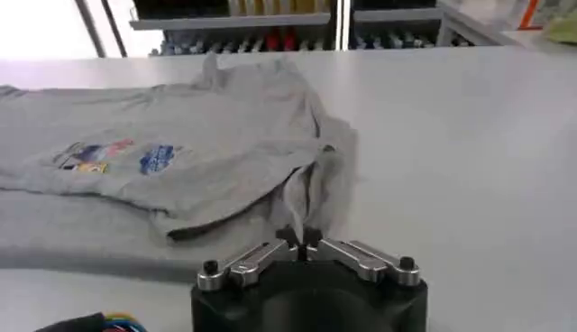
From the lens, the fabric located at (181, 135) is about 37.1cm away.
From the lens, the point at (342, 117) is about 39.9cm away.
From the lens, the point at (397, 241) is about 23.9cm away.
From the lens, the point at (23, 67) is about 65.3cm away.
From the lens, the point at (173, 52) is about 143.1cm away.
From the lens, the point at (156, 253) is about 22.0cm away.
